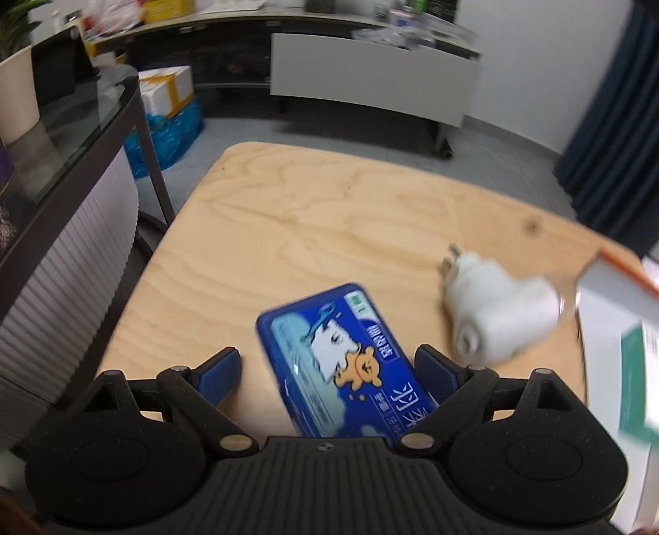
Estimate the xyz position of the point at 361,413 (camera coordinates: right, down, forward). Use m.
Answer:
(0.014, 0.055, 0.120)

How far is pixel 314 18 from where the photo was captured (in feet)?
2.197

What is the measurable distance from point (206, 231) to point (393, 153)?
3.118 ft

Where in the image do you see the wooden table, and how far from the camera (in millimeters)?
[329, 214], 231 millimeters

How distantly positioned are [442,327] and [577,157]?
57.92 inches

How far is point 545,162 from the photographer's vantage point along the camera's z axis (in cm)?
124.7

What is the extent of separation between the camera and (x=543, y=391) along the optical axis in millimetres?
76

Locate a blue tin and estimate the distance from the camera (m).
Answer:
(342,362), 0.132 m

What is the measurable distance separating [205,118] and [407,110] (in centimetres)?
77.6

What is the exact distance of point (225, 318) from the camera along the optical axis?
0.569 feet

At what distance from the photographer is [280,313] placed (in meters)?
0.143

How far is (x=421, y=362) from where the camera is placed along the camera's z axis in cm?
13.0

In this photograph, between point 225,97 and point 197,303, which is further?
point 225,97

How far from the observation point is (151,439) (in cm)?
5.4

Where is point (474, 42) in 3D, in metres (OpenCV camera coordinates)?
(0.617, -1.015, 0.887)

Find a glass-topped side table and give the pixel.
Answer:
(82, 136)

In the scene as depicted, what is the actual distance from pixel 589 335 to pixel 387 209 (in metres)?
0.210

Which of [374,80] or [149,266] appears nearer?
[149,266]

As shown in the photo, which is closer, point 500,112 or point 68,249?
point 68,249

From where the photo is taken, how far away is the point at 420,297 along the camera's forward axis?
197 mm
